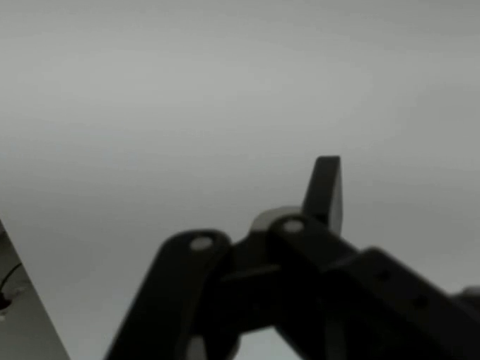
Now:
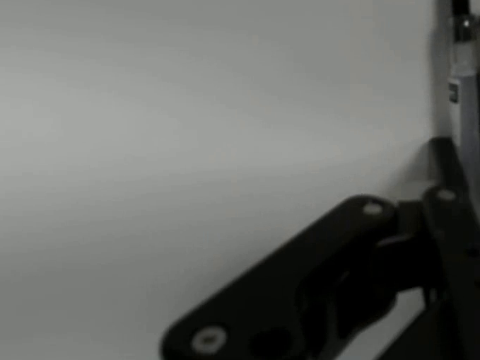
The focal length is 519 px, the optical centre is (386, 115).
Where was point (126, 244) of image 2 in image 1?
[409, 148]
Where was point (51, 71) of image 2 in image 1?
[388, 74]
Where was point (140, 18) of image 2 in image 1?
[429, 53]
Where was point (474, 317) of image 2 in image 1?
on the gripper
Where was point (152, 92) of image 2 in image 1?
[430, 83]
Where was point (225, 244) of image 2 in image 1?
[455, 148]
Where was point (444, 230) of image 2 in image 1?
on the gripper
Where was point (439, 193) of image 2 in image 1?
on the gripper
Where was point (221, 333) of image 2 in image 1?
on the gripper
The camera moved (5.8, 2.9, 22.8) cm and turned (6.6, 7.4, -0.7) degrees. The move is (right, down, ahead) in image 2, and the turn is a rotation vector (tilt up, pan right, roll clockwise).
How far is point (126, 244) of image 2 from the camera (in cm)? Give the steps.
In image 1: (409, 148)
Lens distortion: small
Without the rotation = (409, 148) rotated by (-6.6, -7.4, 0.7) degrees = (341, 209)
Shift in x = 341 - 126 = 215 px
Pixels from centre = 341 - 386 = -45 px
Depth = (focal length · move right - pixels from centre · move ahead) / shift = (519 · 5.8 - (-45) · 22.8) / 215 = (3010.2 - (-1026)) / 215 = 4036.2 / 215 = 18.8 cm
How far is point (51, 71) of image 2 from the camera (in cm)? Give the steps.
In image 1: (388, 74)
Lens distortion: small
Without the rotation = (388, 74) rotated by (-6.6, -7.4, 0.7) degrees = (321, 133)
Shift in x = 321 - 51 = 270 px
Pixels from centre = 321 - 386 = -65 px
Depth = (focal length · move right - pixels from centre · move ahead) / shift = (519 · 5.8 - (-65) · 22.8) / 270 = (3010.2 - (-1482)) / 270 = 4492.2 / 270 = 16.6 cm
